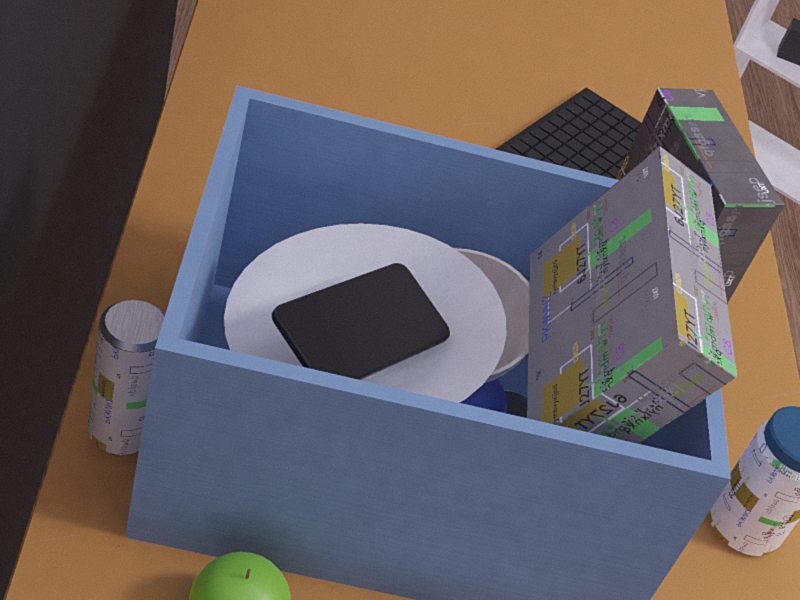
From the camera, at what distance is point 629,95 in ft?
5.35

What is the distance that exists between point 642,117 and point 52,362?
2.550 feet

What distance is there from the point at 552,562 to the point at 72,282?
2.918 ft

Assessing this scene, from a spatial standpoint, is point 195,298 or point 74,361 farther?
point 74,361

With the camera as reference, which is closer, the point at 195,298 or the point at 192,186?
the point at 195,298

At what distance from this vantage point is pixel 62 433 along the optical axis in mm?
1094

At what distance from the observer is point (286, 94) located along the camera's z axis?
1476 mm

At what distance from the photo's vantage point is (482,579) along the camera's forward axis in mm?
1034

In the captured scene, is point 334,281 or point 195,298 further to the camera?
point 334,281

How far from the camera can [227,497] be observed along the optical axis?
99.3 centimetres

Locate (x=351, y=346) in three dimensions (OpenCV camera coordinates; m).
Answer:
(-0.035, 0.034, 0.982)

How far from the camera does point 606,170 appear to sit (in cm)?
149.1

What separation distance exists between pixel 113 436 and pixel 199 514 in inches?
4.35

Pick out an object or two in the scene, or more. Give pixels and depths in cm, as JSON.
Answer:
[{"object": "phone", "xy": [362, 323], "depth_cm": 100.2}, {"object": "can", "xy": [122, 375], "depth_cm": 101.9}]

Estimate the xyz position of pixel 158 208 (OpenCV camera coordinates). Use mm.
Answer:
(-233, -88, 1304)

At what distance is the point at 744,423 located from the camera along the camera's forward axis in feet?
4.21

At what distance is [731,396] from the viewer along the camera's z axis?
4.285 feet

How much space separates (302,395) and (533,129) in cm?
68.6
